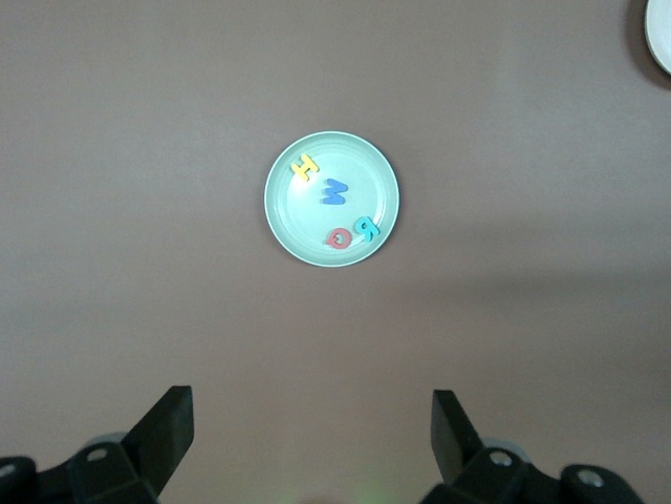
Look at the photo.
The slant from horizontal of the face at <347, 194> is 2 degrees.
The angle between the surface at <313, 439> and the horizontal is 0 degrees.
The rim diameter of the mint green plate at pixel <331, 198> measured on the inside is 18.7cm.
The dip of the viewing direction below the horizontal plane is 81 degrees.
